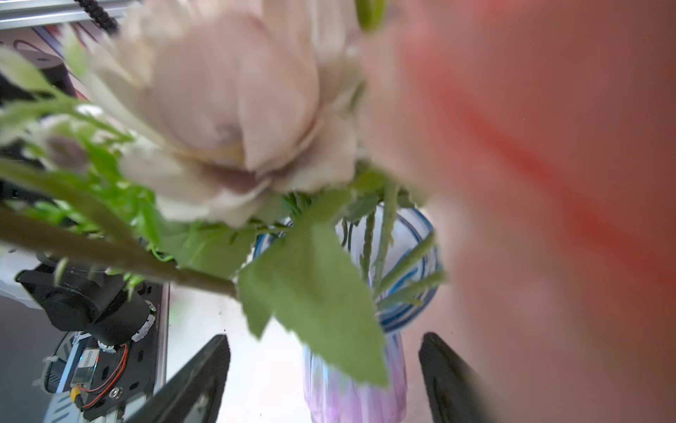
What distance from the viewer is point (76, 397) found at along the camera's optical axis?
10.89 inches

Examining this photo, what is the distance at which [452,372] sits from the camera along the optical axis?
0.239 ft

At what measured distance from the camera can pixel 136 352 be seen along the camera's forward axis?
31.5 cm

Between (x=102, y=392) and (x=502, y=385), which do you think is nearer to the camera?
(x=502, y=385)

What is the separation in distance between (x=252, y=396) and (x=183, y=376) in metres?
0.253

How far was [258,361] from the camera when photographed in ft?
0.978

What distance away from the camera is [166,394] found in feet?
0.215

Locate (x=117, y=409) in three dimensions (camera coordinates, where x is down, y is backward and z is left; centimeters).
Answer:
(21.4, -27.3, 24.3)

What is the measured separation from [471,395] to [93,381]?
1.395 feet

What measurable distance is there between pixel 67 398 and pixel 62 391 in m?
0.014

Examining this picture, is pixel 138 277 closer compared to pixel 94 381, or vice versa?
pixel 138 277

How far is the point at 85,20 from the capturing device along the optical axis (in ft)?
1.238

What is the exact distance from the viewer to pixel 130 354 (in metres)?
0.313

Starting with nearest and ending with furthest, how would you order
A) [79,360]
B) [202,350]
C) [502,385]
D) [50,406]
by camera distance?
1. [502,385]
2. [202,350]
3. [50,406]
4. [79,360]

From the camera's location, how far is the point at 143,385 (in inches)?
11.19

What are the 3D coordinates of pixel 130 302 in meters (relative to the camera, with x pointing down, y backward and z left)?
(0.119, -0.329, 0.273)

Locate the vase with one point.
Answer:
(355, 388)

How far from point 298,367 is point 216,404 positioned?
0.763 feet
